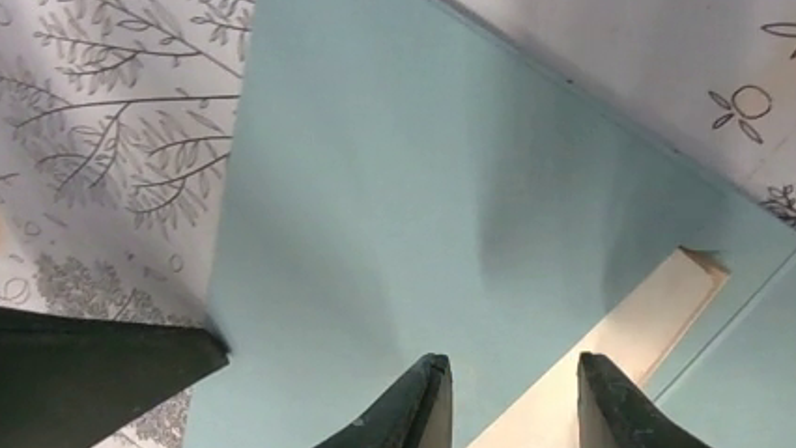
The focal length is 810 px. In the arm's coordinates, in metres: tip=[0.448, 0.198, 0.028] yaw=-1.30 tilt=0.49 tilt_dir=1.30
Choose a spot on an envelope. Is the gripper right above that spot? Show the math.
Envelope: pixel (412, 189)
Where the gripper would land: (562, 299)
Error right in the picture: about -0.034 m
Error up in the picture: about 0.018 m
Picture right, in the arm's axes = (cos(yaw), sin(yaw)) = (cos(-1.30), sin(-1.30)) = (0.267, -0.964)
Picture up, in the arm's axes = (-sin(yaw), cos(yaw)) = (0.964, 0.267)
Move = error right * picture right + error up * picture up = -0.034 * (0.267, -0.964) + 0.018 * (0.964, 0.267) = (0.008, 0.038) m
New position = tip + move = (0.448, 0.198) + (0.008, 0.038) = (0.456, 0.236) m
Distance to move = sqrt(0.008^2 + 0.038^2) = 0.039 m
Lined up (within 0.02 m)? 0.039 >= 0.02, so no
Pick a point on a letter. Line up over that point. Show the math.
Letter: pixel (636, 323)
Where the gripper would land: (562, 299)
Error right in the picture: about 0.016 m
Error up in the picture: about -0.001 m
Picture right, in the arm's axes = (cos(yaw), sin(yaw)) = (cos(-1.30), sin(-1.30)) = (0.267, -0.964)
Picture up, in the arm's axes = (-sin(yaw), cos(yaw)) = (0.964, 0.267)
Move = error right * picture right + error up * picture up = 0.016 * (0.267, -0.964) + (-0.001) * (0.964, 0.267) = (0.003, -0.016) m
New position = tip + move = (0.448, 0.198) + (0.003, -0.016) = (0.451, 0.182) m
Distance to move = sqrt(0.003^2 + (-0.016)^2) = 0.016 m
Lined up already (within 0.02 m)? 0.016 < 0.02, so yes
